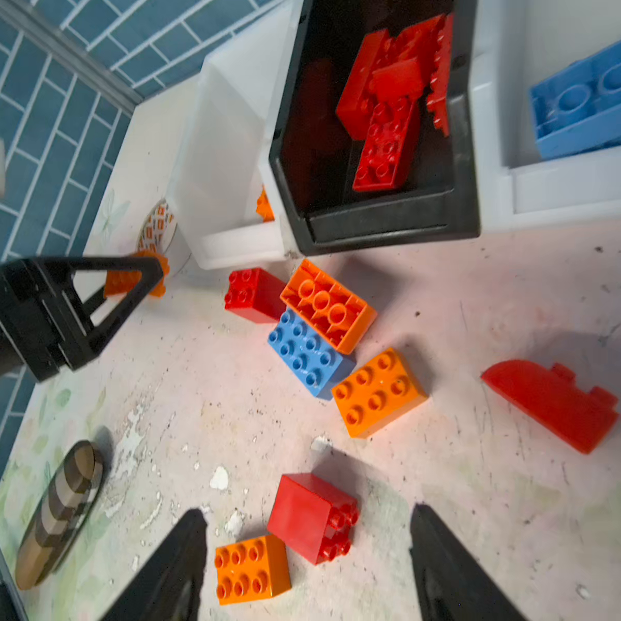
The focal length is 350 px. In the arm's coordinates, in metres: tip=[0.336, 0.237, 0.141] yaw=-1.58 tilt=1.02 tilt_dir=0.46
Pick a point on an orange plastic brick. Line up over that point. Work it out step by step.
Orange plastic brick: at (381, 393)
Where the gripper would land: (439, 501)
Gap right in the image: about -0.018 m
Gap up in the image: about 0.053 m
Image right, in the arm's axes = (cos(yaw), sin(yaw)) = (cos(-1.58), sin(-1.58)) = (-0.009, -1.000)
Image up, in the arm's axes = (-sin(yaw), cos(yaw)) = (1.000, -0.009)
Move = gap right * image right + gap up * image up = -0.018 * (-0.009, -1.000) + 0.053 * (1.000, -0.009) = (0.053, 0.018) m
Goal = tip + move = (0.336, 0.237) + (0.053, 0.018) = (0.389, 0.255) m
Length of the move = sqrt(0.053^2 + 0.018^2) = 0.056 m
Lined up to begin with (within 0.02 m)? 0.056 >= 0.02, so no
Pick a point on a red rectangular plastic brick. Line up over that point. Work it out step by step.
Red rectangular plastic brick: at (315, 514)
Where the gripper would land: (439, 501)
Gap right in the image: about -0.059 m
Gap up in the image: about -0.008 m
Image right, in the arm's axes = (cos(yaw), sin(yaw)) = (cos(-1.58), sin(-1.58)) = (-0.009, -1.000)
Image up, in the arm's axes = (-sin(yaw), cos(yaw)) = (1.000, -0.009)
Move = gap right * image right + gap up * image up = -0.059 * (-0.009, -1.000) + (-0.008) * (1.000, -0.009) = (-0.007, 0.059) m
Goal = tip + move = (0.336, 0.237) + (-0.007, 0.059) = (0.329, 0.296) m
Length of the move = sqrt((-0.007)^2 + 0.059^2) = 0.059 m
Lined up to begin with (within 0.02 m)? 0.059 >= 0.02, so no
